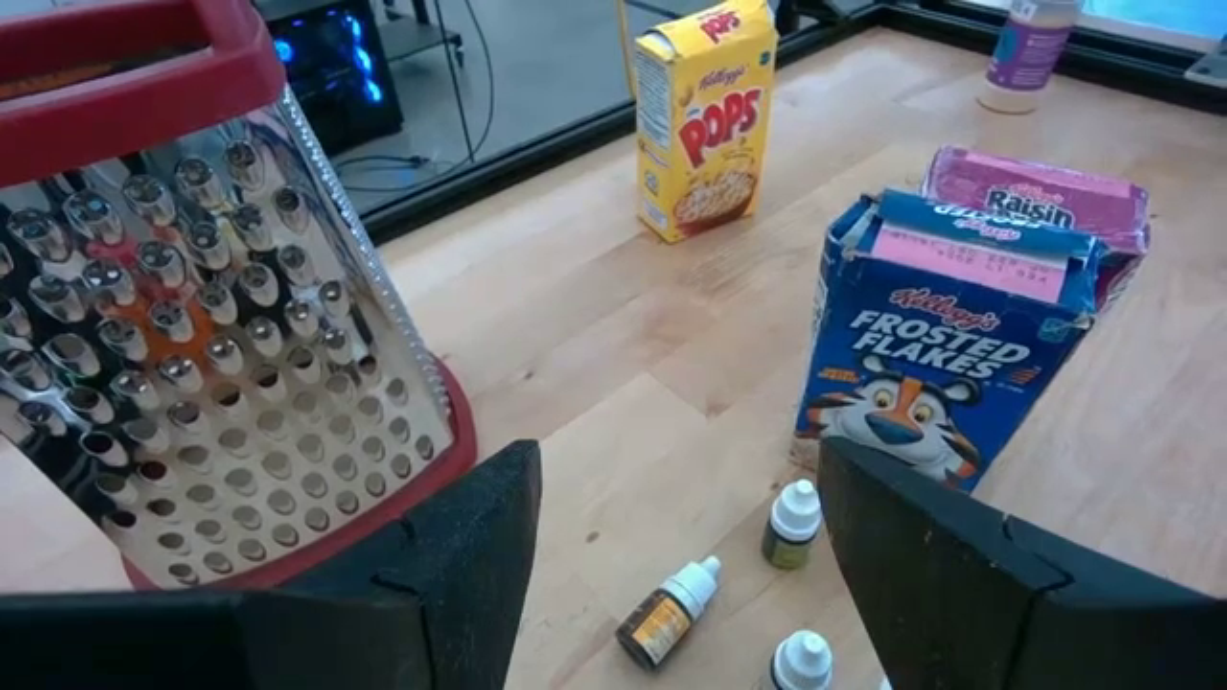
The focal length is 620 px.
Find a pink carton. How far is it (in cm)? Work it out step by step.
Pixel: (1028, 190)
Opposite edges: (969, 149), (1139, 261)
Span in the image = √((1139 − 969)² + (261 − 149)²) = 204 px
Real span ≈ 6.9 cm
Distance from the camera = focal length × real span ÷ span in the image = 620 × 6.9 ÷ 204 = 21.0 cm
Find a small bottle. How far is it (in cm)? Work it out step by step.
Pixel: (666, 614)
Opposite edges: (631, 654), (718, 559)
Span in the image = √((718 − 631)² + (654 − 559)²) = 129 px
Real span ≈ 4.8 cm
Distance from the camera = focal length × real span ÷ span in the image = 620 × 4.8 ÷ 129 = 23.1 cm
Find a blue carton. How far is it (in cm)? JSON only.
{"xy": [955, 286], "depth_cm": 18.8}
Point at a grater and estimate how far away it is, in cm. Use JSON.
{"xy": [236, 411], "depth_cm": 20.8}
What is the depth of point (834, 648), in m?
0.227
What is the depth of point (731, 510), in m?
0.269
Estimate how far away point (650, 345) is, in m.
0.343
